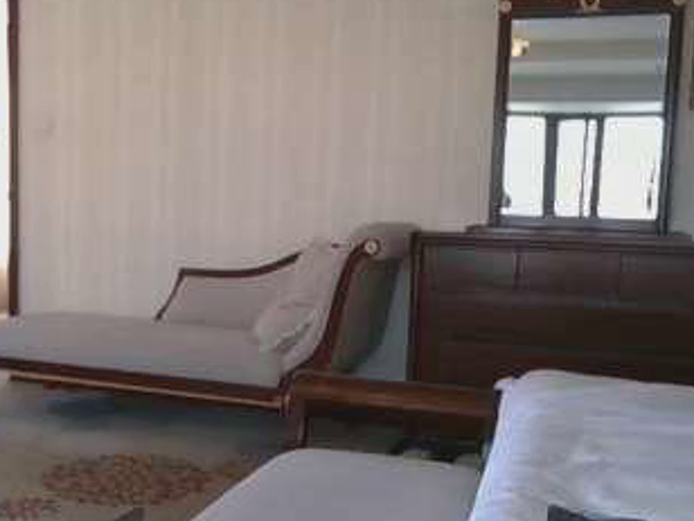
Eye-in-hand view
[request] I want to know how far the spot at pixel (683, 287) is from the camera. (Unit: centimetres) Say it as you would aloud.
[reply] Three hundred twelve centimetres.
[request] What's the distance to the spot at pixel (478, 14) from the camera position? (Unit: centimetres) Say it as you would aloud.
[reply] Three hundred seventy-six centimetres.
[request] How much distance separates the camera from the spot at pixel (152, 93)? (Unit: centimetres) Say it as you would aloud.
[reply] Four hundred nineteen centimetres.
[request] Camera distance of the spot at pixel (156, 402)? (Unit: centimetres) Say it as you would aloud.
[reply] Four hundred five centimetres.
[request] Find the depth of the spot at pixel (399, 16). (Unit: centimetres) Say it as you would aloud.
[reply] Three hundred eighty-five centimetres.
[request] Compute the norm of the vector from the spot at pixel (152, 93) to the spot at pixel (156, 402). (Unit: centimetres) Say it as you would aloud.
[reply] One hundred forty-five centimetres.
